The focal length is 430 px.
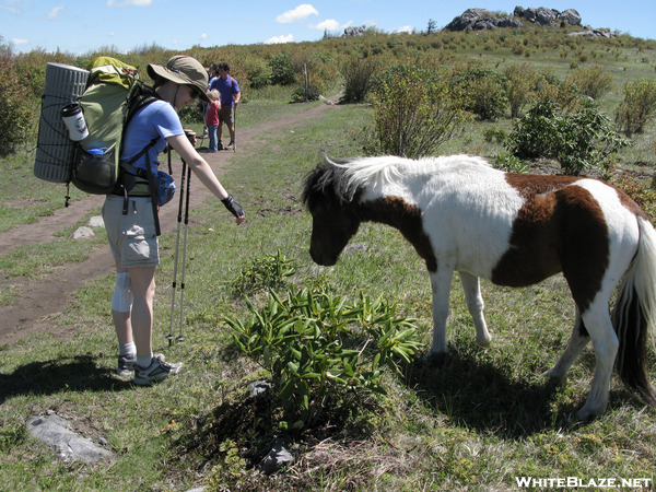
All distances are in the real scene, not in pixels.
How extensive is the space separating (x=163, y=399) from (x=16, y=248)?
4718 mm

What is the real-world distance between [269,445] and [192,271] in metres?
3.49

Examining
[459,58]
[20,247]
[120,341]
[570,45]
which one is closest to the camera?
[120,341]

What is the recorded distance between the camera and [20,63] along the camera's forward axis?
68.9 ft

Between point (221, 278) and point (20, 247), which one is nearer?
point (221, 278)

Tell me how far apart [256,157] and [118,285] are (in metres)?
9.50

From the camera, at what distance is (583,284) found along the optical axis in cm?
282

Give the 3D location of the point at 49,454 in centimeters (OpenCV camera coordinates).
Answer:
(-166, 124, 254)

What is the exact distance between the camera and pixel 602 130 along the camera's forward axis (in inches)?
314

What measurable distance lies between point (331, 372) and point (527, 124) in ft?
27.6

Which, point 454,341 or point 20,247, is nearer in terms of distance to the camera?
point 454,341

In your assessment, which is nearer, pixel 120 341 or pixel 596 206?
pixel 596 206

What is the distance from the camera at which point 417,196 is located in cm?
342

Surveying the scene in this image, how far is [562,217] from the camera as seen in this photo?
9.45ft

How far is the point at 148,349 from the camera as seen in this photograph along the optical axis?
3.26 m

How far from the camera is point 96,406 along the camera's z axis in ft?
10.0

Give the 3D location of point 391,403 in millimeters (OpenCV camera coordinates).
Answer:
(432, 1067, 2875)

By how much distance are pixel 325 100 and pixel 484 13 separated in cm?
6127

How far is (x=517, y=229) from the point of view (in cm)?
304

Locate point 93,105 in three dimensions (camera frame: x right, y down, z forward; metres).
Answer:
(-1.54, -0.93, 2.80)

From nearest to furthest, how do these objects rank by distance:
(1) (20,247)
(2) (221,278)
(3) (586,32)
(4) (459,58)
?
1. (2) (221,278)
2. (1) (20,247)
3. (4) (459,58)
4. (3) (586,32)

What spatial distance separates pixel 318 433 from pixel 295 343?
64 cm

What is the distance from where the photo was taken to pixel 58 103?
283 centimetres
